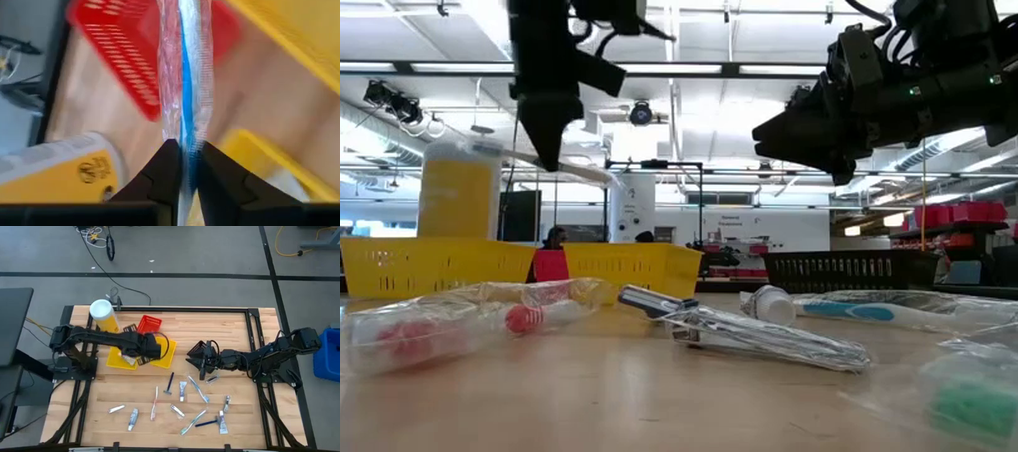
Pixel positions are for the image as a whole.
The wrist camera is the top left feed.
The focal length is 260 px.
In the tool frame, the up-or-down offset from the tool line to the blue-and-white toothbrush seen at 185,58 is 4.0 cm up.
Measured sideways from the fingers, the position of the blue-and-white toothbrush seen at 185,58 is 0.2 cm left.
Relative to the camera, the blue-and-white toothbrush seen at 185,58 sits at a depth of 9.6 cm.
